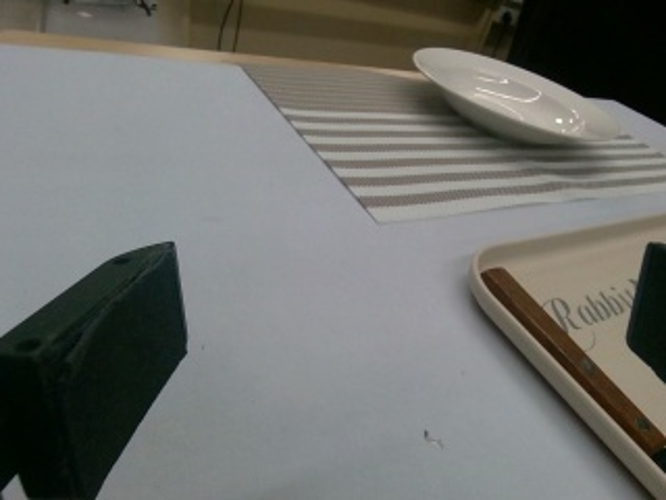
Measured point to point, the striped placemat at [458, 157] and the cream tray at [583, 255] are 12.6 cm apart.
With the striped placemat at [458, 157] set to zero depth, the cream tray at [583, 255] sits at -8.2 cm.
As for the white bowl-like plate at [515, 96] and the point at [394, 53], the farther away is the point at [394, 53].
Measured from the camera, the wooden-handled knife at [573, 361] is 18.1 cm away.
